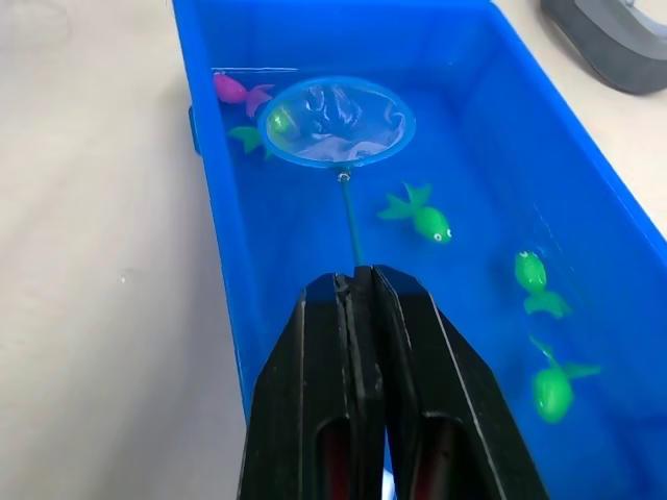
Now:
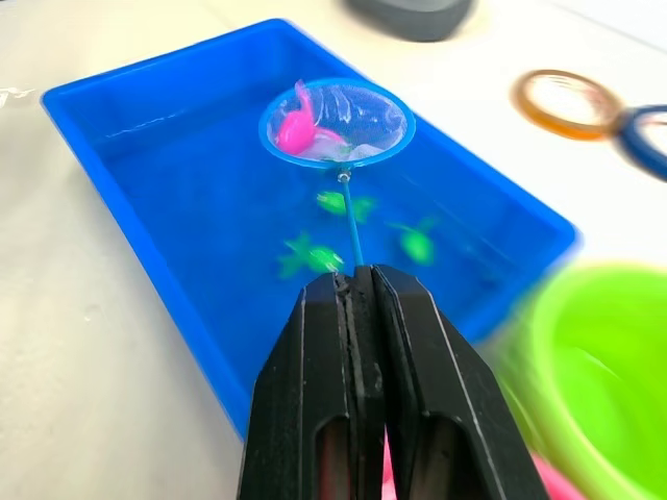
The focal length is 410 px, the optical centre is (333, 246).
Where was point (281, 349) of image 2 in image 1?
on the gripper
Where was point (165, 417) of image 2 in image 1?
[119, 435]
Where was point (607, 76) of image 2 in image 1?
out of view
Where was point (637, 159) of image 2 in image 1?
out of view
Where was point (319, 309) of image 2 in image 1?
on the gripper
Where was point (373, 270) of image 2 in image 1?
on the gripper
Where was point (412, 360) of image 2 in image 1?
on the gripper
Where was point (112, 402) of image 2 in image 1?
[64, 386]
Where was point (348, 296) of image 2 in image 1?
on the gripper
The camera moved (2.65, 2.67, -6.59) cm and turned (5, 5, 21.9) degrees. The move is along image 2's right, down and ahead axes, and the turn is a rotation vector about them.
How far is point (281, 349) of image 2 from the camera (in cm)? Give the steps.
Same point in image 1: it moves with the camera, so can't triangulate
Depth ≈ 6.5 cm
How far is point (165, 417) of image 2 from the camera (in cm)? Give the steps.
Same point in image 1: (119, 435)
Lens distortion: small
Corrected for the turn = (119, 435) rotated by (-5, -5, -21.9) degrees = (162, 571)
Parallax in y = 571 − 417 = 154 px
Pixels from centre = 571 − 246 = 325 px
Depth = (focal length × move down − pixels from centre × move ahead) ÷ parallax = (410 × 2.67 − 325 × (-6.59)) ÷ 154 = (1094.7 − (-2141.75)) ÷ 154 = 3236.45 ÷ 154 = 21.0 cm
